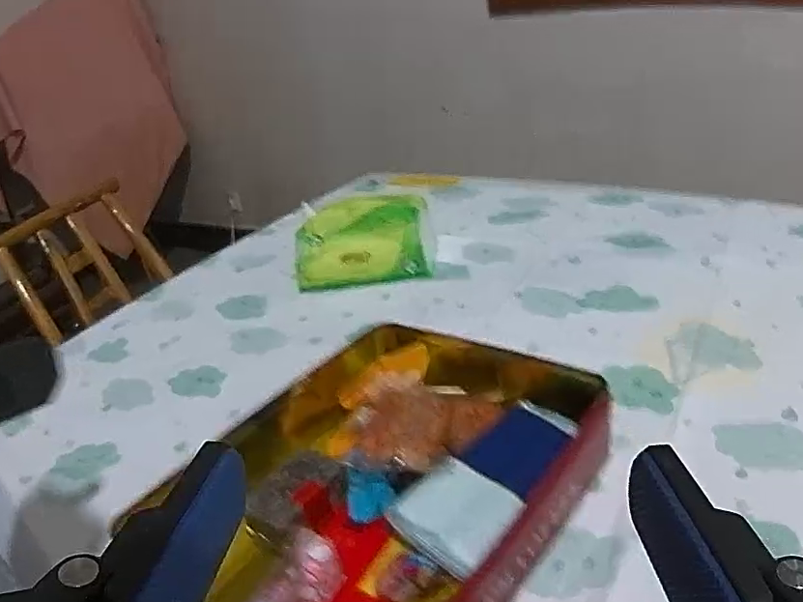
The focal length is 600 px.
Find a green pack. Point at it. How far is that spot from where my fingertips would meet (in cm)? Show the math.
Where the fingertips would meet: pixel (440, 450), depth ~ 12.9 cm
Green pack: pixel (375, 239), depth ~ 55.4 cm
Forward = object depth - fingertip depth = 55.4 - 12.9 = 42.5 cm
Right of the fingertips ~ -5.7 cm
Down from the fingertips ~ -8.1 cm
Total distance = sqrt(forward**2 + right**2 + down**2) = sqrt(42.5**2 + (-5.7)**2 + (-8.1)**2) = 43.6 cm
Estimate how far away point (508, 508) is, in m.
0.264
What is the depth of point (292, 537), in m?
0.278
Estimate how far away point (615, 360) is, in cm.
41.5
